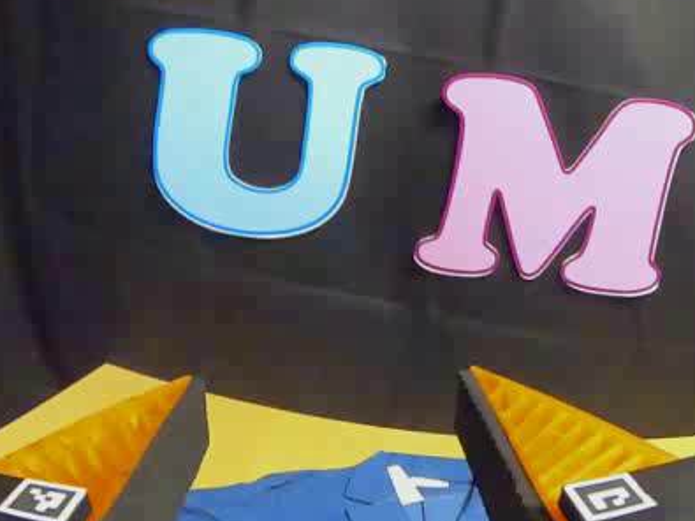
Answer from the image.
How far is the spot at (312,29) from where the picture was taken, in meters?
That's 0.751 m.
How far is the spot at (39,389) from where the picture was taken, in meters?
That's 1.078 m.
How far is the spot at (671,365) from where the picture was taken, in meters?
That's 0.869 m.
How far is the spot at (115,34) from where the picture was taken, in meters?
That's 0.787 m.
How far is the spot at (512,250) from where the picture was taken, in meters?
That's 0.833 m.
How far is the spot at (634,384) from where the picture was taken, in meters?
That's 0.891 m.
